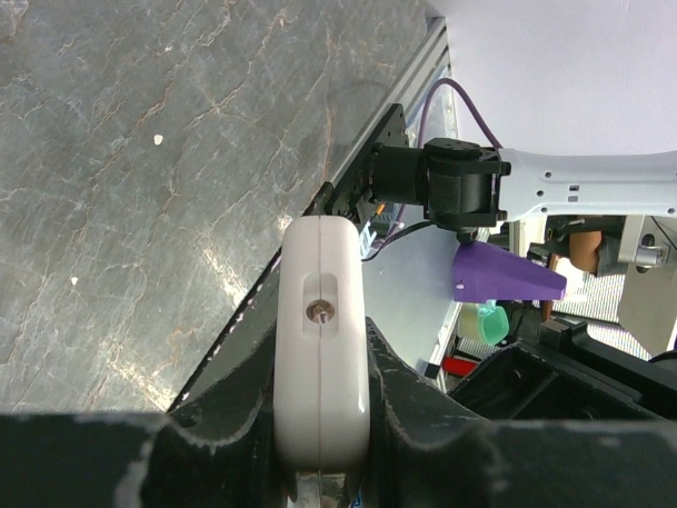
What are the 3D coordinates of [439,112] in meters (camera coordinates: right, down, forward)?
(0.154, -0.215, 0.734)

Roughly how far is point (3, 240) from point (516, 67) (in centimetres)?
69.4

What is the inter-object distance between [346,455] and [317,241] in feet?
0.136

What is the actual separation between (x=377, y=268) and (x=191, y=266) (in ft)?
1.050

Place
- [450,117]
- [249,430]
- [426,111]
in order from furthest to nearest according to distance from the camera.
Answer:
[450,117] > [426,111] > [249,430]

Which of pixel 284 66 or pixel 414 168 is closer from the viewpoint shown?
pixel 284 66

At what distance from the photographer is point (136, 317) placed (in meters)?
0.299

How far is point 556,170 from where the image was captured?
45.0cm

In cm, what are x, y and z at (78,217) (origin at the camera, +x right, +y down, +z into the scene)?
(-14.1, -2.0, 25.5)

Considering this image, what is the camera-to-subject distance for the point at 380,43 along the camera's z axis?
1.772 feet

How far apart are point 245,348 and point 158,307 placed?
0.107m

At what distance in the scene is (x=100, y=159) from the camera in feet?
0.858

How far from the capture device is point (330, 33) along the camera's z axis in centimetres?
44.5

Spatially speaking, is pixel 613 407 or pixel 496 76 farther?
pixel 496 76

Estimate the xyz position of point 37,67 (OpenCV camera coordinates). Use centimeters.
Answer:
(-14.4, -8.9, 22.5)

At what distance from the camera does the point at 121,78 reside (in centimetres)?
26.5

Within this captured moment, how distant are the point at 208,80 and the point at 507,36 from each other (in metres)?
0.521

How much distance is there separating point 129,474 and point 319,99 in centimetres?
44.3

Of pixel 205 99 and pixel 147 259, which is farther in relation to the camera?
pixel 205 99

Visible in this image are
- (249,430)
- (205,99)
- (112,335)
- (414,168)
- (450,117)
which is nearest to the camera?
(249,430)

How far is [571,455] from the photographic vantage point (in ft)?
0.107

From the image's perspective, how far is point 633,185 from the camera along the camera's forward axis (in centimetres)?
43.7

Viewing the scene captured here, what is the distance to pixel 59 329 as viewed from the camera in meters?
0.255
